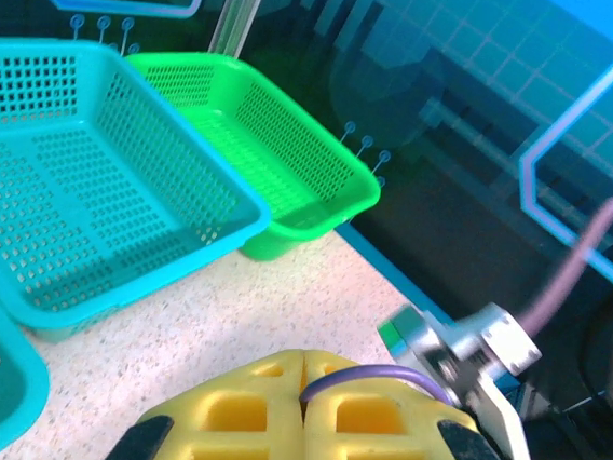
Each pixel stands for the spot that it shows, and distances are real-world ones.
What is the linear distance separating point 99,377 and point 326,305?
28.5 cm

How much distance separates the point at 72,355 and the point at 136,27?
0.459 meters

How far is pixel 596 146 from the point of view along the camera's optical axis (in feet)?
1.638

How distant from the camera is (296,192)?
27.31 inches

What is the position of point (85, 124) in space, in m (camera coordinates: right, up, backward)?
(-0.302, 0.144, -0.562)

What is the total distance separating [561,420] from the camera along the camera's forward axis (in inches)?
8.64

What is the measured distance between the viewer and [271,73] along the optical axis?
717 mm

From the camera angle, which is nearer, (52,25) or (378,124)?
(52,25)

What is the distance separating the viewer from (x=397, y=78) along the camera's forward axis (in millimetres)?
601

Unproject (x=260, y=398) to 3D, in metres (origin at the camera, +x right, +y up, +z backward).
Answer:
(-0.008, -0.028, -0.071)

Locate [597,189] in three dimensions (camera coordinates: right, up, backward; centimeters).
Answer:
(35.5, 5.0, -51.4)

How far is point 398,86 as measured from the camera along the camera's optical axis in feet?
1.982

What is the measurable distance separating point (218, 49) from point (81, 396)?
590mm

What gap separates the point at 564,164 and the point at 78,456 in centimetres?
59.7

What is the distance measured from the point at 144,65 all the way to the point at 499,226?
554 mm

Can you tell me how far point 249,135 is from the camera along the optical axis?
0.736 m

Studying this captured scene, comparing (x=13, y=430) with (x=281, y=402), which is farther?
(x=13, y=430)

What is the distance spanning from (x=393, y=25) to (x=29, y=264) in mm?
535

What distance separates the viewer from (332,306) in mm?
565

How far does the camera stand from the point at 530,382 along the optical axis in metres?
0.646

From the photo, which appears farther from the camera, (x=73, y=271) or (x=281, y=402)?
(x=73, y=271)

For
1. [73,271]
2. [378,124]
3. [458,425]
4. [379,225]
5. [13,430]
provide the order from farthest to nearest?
[379,225] → [378,124] → [73,271] → [13,430] → [458,425]

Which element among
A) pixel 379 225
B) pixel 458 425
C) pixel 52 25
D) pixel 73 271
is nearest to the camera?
pixel 458 425
